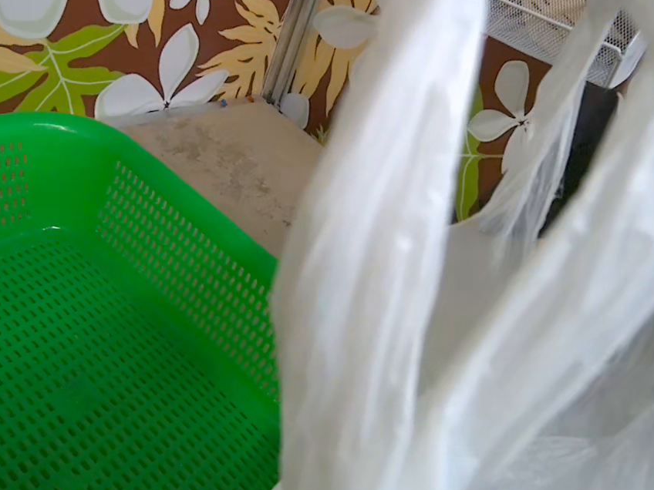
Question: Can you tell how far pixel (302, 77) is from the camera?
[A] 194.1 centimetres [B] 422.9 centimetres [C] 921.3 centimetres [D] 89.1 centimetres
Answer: D

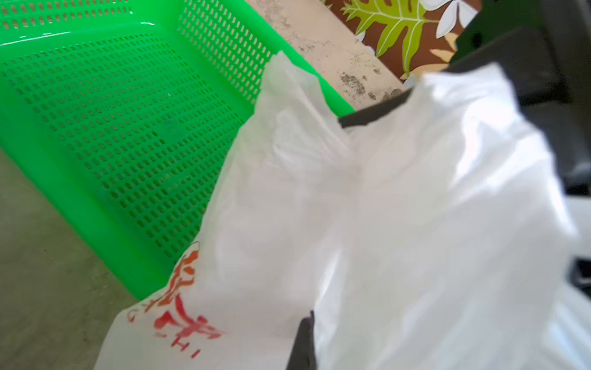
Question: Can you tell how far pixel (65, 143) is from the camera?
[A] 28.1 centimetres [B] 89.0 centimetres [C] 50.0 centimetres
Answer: A

